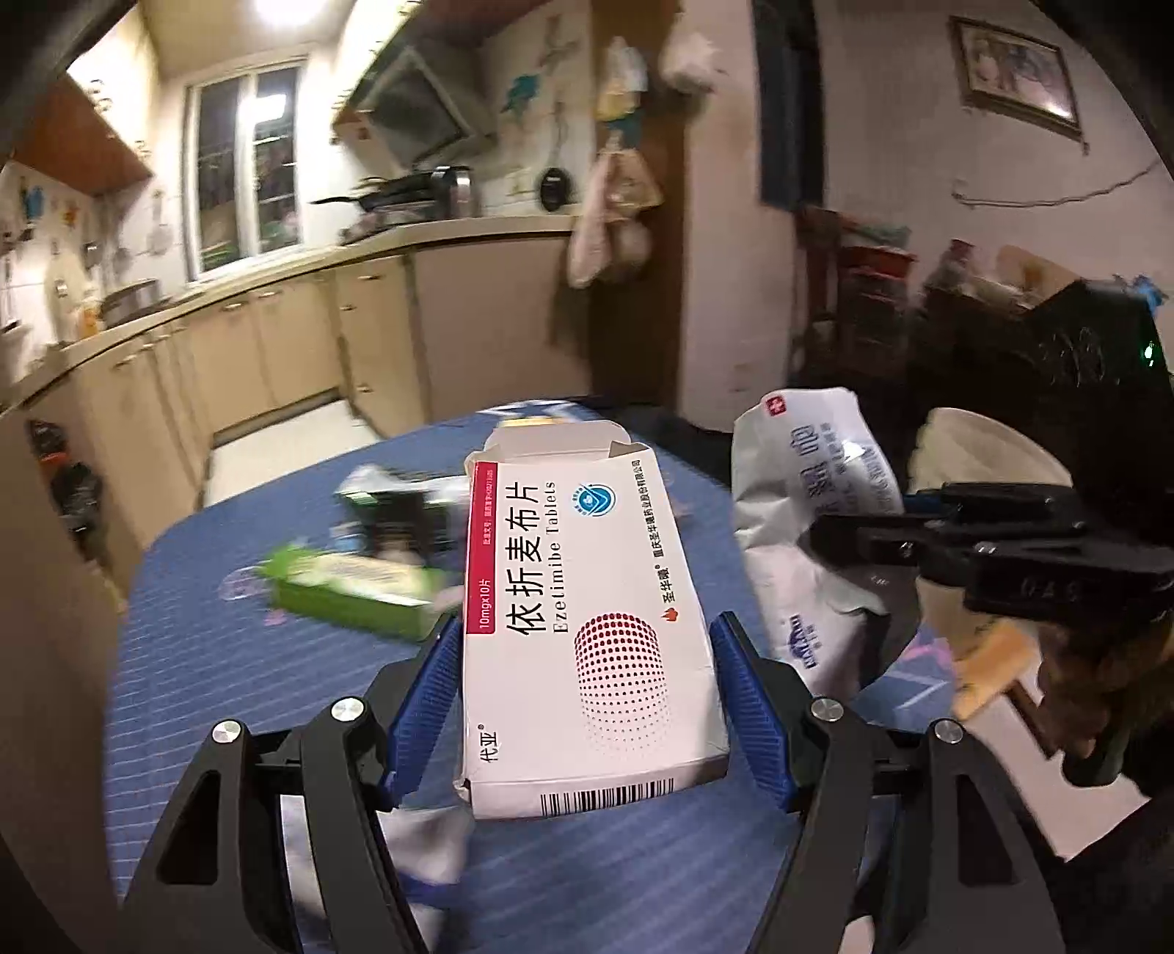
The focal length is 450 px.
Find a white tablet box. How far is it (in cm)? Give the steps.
Position in the image: (580, 610)
Endpoints: (463, 620), (704, 620)
Size in pixels = 704 − 463 = 241 px
True size ≈ 6.2 cm
Depth = focal length × true size ÷ size in pixels = 450 × 6.2 ÷ 241 = 11.6 cm
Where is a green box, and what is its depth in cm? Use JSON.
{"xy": [353, 595], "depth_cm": 26.4}
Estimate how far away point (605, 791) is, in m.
0.084
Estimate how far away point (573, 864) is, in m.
0.155
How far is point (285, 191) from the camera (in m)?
1.724
